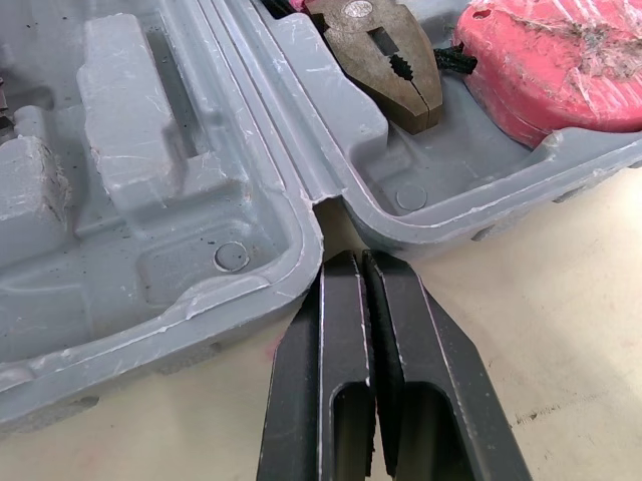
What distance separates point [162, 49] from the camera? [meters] 0.116 m
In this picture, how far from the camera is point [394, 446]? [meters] 0.062 m
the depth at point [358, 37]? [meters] 0.111 m
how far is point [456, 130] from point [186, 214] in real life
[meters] 0.074 m
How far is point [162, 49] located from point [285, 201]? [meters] 0.073 m
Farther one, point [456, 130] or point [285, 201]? point [456, 130]
